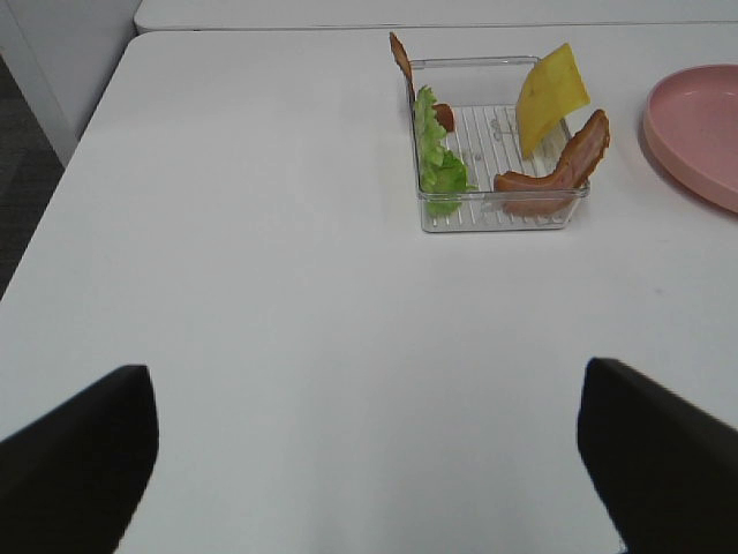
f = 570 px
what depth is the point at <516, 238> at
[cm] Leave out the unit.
47.2
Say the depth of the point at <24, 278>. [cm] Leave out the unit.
44.7
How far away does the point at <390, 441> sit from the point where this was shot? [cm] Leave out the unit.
35.9
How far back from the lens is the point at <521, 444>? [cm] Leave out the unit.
35.8
